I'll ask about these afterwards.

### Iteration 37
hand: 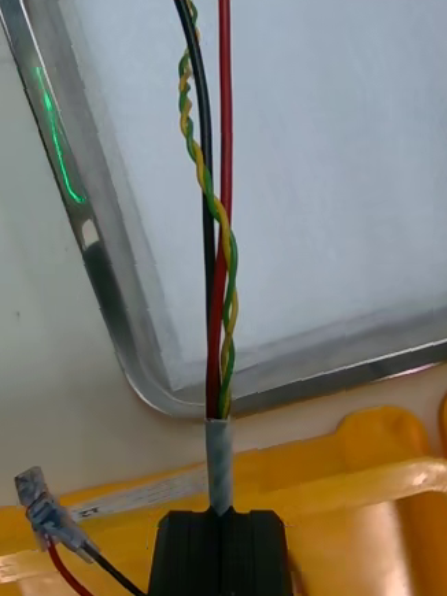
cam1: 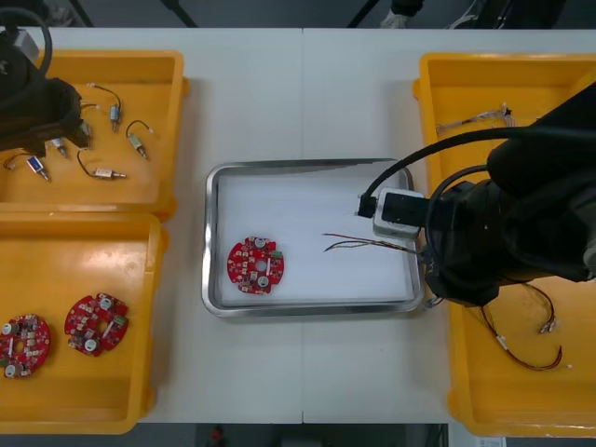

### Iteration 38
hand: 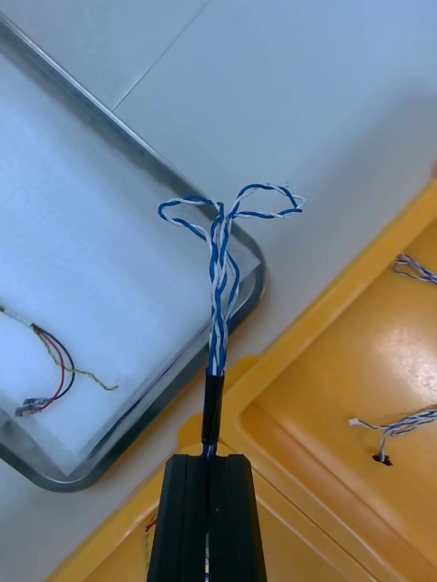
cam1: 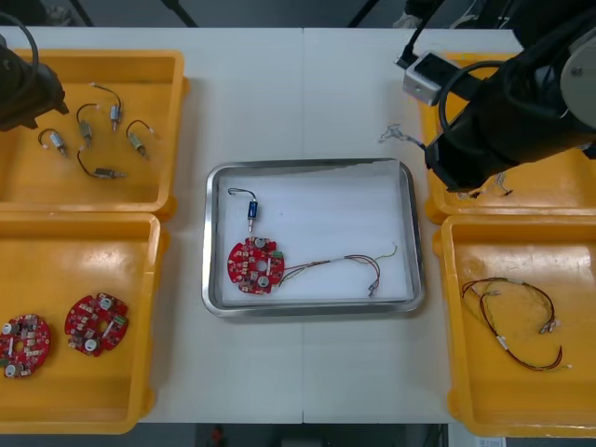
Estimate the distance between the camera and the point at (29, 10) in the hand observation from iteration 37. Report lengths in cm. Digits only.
22.0

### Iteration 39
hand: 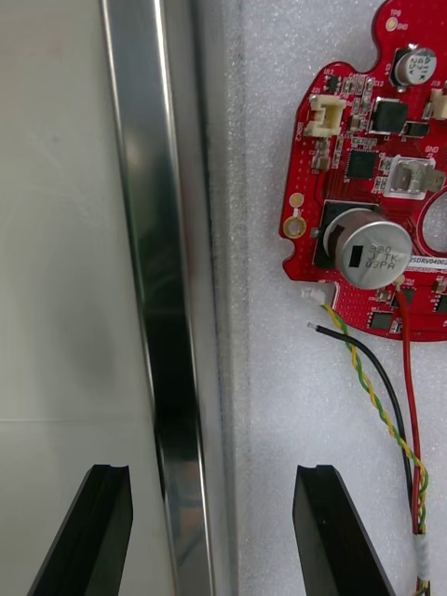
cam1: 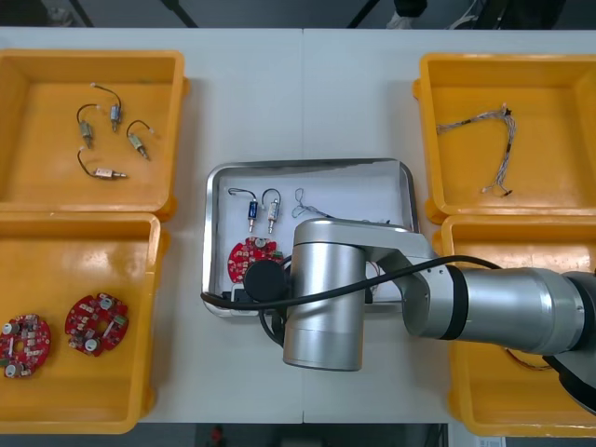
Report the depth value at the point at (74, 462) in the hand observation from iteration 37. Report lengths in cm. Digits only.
30.3
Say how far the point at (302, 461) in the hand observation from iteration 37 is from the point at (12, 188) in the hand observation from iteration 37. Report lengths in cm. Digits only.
19.6
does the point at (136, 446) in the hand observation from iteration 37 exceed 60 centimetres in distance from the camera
No
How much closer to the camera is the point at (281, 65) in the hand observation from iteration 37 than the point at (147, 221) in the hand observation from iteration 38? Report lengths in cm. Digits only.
4.0
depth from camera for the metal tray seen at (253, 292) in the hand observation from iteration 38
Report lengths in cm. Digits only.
26.3
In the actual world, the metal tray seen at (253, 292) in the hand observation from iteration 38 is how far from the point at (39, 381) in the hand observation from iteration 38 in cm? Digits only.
19.3
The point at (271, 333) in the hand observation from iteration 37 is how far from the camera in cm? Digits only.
27.6
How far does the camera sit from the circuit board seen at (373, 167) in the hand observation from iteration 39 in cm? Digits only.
8.6
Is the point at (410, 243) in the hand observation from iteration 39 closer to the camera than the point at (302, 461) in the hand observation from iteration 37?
Yes
